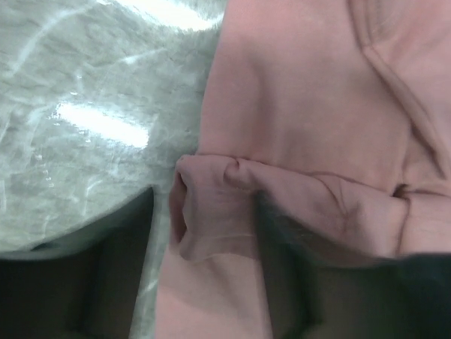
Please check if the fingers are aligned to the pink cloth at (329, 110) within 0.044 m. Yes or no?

No.

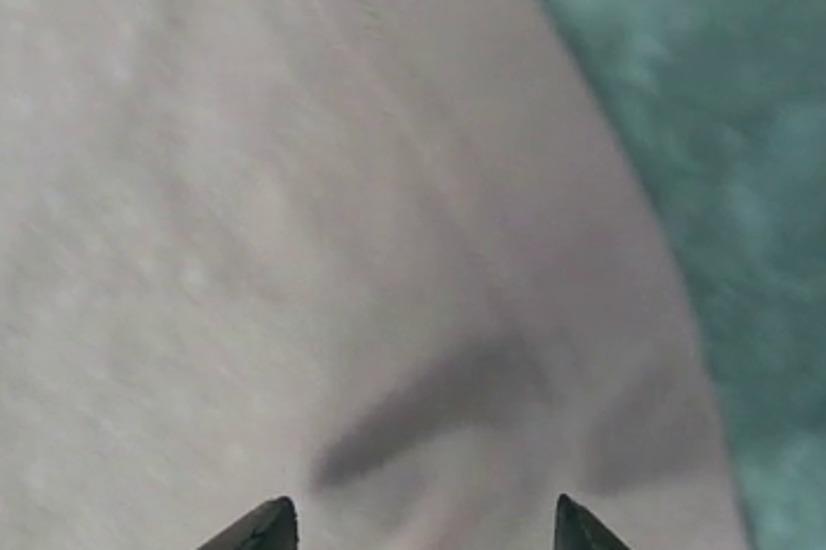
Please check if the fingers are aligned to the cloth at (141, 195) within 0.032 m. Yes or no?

No.

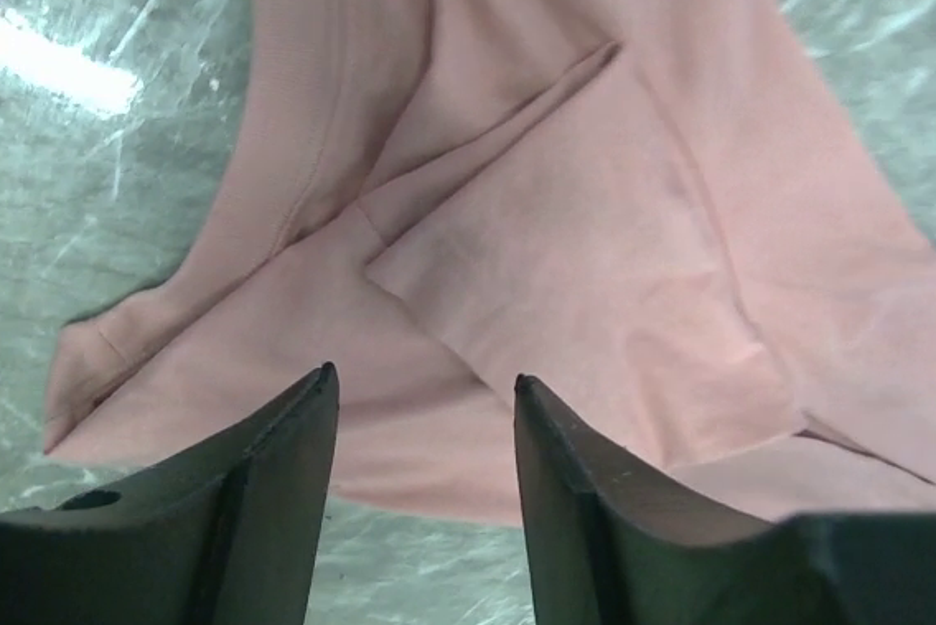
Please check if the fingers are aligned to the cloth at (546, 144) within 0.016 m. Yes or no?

No.

